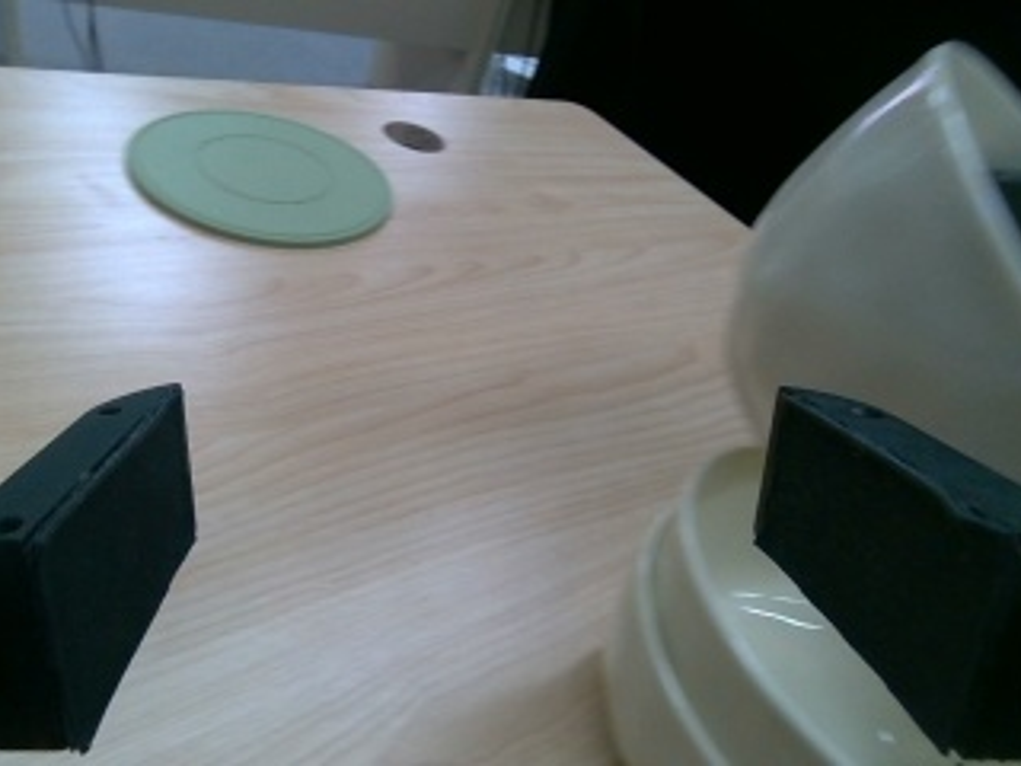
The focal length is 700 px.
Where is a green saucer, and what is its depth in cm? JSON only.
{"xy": [244, 170], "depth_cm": 41.5}
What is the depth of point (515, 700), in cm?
22.8
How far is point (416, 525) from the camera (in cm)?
26.7
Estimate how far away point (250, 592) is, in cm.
22.9
